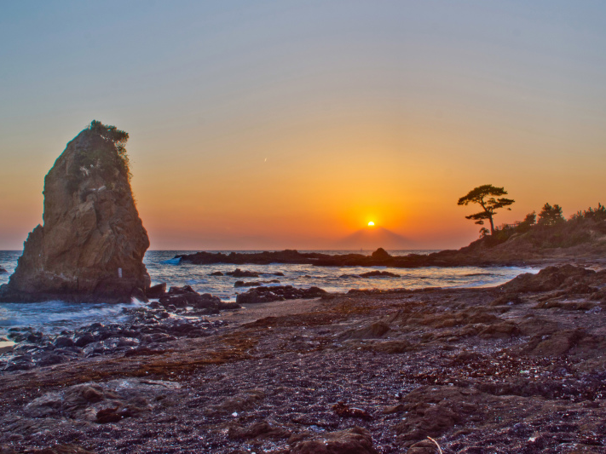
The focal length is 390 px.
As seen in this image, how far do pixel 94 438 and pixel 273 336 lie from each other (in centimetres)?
607

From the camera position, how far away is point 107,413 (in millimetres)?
4626

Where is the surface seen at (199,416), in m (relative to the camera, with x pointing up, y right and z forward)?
(-2.14, -1.16, 4.46)

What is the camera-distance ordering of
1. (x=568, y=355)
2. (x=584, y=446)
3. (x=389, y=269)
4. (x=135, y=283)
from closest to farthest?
(x=584, y=446)
(x=568, y=355)
(x=135, y=283)
(x=389, y=269)

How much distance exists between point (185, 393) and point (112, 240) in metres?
16.4

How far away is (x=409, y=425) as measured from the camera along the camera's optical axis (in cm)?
368

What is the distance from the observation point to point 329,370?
5953 millimetres

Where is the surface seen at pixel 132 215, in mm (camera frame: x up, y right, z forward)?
(582, -9101, 21197)

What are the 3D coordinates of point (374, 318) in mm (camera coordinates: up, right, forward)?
(-2752, 2142, 11675)

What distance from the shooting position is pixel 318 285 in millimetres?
30135

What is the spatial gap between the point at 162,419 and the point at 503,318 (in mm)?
7267

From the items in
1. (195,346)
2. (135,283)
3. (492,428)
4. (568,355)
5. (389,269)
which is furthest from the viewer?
(389,269)

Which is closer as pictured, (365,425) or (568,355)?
(365,425)

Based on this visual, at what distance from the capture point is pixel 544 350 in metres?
5.73

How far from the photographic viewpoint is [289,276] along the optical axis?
40.9 m

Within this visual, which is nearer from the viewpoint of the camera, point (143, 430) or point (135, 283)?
point (143, 430)

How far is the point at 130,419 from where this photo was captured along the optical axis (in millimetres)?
4518

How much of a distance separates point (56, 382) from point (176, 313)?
10618mm

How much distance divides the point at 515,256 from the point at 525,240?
690 centimetres

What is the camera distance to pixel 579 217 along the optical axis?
48.7 meters

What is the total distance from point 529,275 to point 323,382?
11613mm

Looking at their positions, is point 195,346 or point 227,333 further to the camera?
point 227,333

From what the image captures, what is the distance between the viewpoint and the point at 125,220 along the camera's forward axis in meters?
20.8
